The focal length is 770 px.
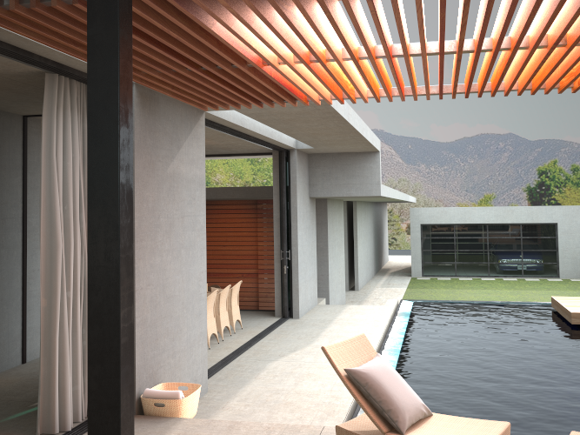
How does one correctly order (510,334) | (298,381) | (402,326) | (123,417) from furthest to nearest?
(402,326)
(510,334)
(298,381)
(123,417)

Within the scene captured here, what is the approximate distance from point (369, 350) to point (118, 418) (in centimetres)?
364

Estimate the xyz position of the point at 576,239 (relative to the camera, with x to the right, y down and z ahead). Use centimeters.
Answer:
(1090, 80, 3041)

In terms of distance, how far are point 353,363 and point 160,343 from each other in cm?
244

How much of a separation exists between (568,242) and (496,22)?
27.6 m

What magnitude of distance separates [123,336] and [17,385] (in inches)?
230

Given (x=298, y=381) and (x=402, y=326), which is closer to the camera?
(x=298, y=381)

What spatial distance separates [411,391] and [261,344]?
6.57m

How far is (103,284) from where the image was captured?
2.63 metres

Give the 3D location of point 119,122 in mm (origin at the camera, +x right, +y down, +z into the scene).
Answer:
(-591, -329, 2615)

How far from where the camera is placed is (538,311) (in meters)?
15.9

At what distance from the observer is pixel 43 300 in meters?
6.19

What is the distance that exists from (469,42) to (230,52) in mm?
1557

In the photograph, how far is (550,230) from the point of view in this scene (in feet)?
101

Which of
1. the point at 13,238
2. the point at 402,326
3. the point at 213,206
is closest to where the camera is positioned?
the point at 13,238

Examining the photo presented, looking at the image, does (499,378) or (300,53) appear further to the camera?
(499,378)

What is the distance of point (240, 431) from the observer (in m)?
6.41

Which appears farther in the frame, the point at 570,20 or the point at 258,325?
the point at 258,325

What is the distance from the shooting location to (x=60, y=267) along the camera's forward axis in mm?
6210

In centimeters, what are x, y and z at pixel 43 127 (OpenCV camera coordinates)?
(-203, -73, 614)

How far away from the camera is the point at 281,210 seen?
1500 cm

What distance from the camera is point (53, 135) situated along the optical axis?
6.18m

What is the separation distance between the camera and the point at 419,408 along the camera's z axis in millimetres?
5658
